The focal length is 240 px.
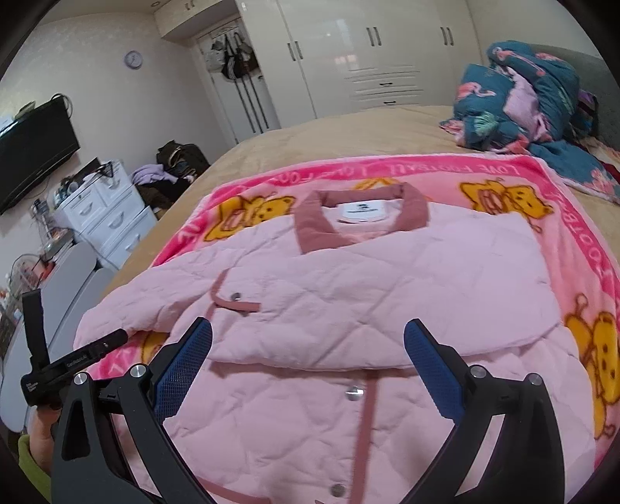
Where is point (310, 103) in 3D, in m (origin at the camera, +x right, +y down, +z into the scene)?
(0.025, -1.548, 2.091)

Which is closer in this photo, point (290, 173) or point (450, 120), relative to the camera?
point (290, 173)

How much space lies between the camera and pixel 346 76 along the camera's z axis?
183.5cm

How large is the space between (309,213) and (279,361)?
0.841 feet

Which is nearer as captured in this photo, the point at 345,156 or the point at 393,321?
the point at 393,321

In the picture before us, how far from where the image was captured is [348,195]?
0.455 metres

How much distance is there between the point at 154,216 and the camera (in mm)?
1389

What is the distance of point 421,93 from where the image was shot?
5.970 ft

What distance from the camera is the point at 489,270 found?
0.679 feet

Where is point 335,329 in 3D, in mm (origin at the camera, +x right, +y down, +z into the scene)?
(26, 71, 219)

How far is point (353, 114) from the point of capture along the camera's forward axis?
1.293 meters

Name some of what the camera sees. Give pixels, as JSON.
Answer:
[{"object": "cartoon blanket", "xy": [581, 232]}]

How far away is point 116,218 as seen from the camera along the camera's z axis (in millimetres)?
1102

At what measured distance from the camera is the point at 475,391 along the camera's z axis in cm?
5.2

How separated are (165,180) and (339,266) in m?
1.681

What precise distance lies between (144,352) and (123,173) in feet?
4.704

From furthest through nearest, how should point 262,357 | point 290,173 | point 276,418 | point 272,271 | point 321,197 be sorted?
point 290,173, point 321,197, point 272,271, point 262,357, point 276,418

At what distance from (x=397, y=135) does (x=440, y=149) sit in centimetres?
22.7
